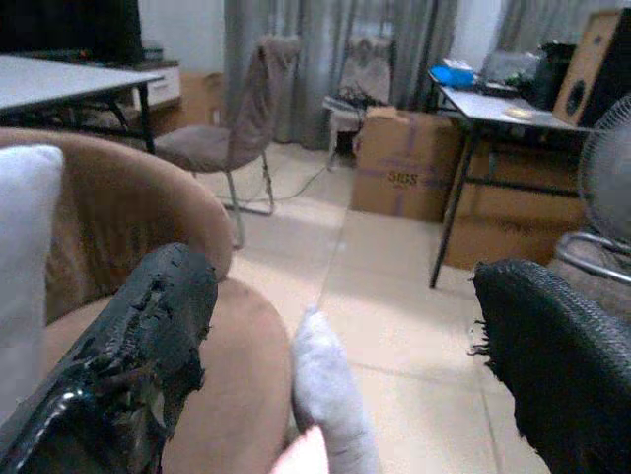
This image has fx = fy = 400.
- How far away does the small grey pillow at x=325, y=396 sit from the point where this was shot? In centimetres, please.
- 72.7 centimetres
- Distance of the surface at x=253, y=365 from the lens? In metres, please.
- 0.730 metres
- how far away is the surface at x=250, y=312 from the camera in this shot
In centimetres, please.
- 86.2 centimetres
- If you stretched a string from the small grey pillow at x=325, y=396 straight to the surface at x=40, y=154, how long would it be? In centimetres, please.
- 58.0 centimetres
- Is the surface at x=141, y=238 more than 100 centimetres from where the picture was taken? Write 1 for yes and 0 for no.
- 0
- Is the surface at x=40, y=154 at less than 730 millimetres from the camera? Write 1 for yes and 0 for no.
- 1
